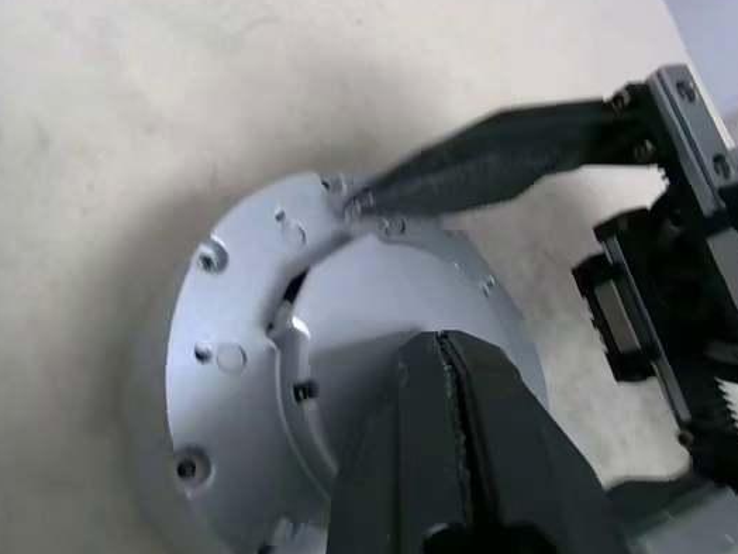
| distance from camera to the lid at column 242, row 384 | 0.09 m. |
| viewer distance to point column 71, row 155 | 0.13 m. |
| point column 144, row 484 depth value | 0.10 m. |
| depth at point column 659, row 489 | 0.12 m. |
